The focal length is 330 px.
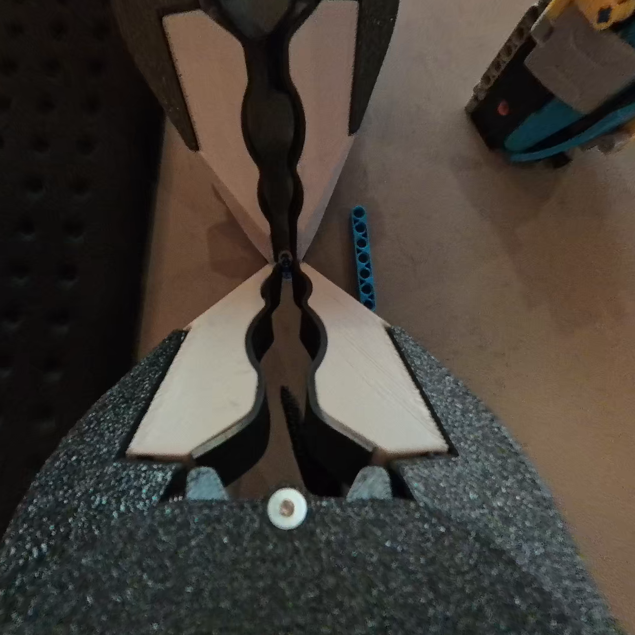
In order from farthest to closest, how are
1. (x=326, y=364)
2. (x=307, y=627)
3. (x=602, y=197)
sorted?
(x=602, y=197), (x=326, y=364), (x=307, y=627)

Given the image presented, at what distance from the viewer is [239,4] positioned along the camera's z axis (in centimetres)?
11.3

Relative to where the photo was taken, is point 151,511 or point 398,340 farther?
point 398,340

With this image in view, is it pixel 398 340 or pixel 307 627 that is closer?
pixel 307 627

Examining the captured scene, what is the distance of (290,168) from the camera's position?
0.456ft

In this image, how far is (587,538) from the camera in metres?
0.170

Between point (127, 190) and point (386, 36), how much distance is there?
13.2 cm

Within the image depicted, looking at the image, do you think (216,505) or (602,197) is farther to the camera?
(602,197)

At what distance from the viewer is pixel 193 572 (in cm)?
4.6

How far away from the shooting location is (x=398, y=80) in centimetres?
18.6

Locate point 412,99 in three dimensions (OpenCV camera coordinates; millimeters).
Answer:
(53, -125, 185)

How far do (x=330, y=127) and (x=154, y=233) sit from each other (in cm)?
10.7

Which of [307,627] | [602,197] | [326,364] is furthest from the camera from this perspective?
[602,197]

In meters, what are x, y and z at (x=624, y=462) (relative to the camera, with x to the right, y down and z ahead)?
(0.144, 0.068, 0.174)

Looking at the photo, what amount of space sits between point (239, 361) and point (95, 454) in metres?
0.035

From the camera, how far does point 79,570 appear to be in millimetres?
45

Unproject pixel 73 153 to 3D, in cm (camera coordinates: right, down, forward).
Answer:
(-12.2, -8.2, 14.8)

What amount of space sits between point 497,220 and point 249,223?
0.436 ft

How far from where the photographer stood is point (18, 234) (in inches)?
5.63

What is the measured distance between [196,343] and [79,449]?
0.114ft

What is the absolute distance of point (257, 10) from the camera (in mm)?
116

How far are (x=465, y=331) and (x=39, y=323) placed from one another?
20.6 cm

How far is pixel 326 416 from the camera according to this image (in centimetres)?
7.2
